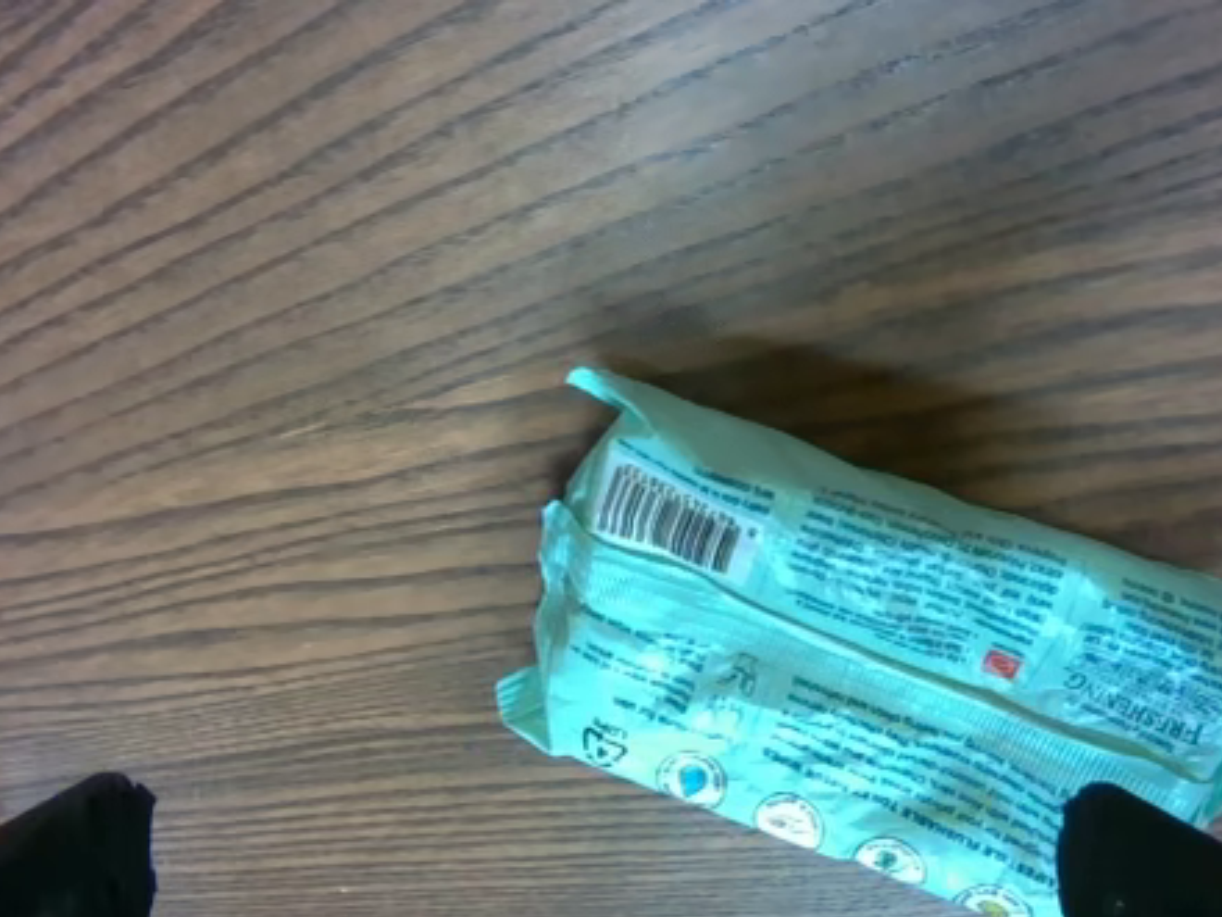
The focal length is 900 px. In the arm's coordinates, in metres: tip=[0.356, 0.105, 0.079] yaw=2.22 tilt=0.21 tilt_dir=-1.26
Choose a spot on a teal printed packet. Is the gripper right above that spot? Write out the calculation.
Teal printed packet: at (854, 657)
Where the gripper would land: (699, 582)
Offset right in the picture ≈ 0.026 m
Offset up in the picture ≈ -0.009 m
Picture right, in the arm's axes = (cos(yaw), sin(yaw)) = (cos(2.22), sin(2.22)) = (-0.605, 0.797)
Picture up, in the arm's axes = (-sin(yaw), cos(yaw)) = (-0.797, -0.605)
Move = offset right × picture right + offset up × picture up = 0.026 × (-0.605, 0.797) + (-0.009) × (-0.797, -0.605) = (-0.009, 0.026) m
New position = tip + move = (0.356, 0.105) + (-0.009, 0.026) = (0.347, 0.131) m
Length of the move = √((-0.009)² + 0.026²) = 0.028 m
Lined up (within 0.02 m)? 0.028 ≥ 0.02, so no
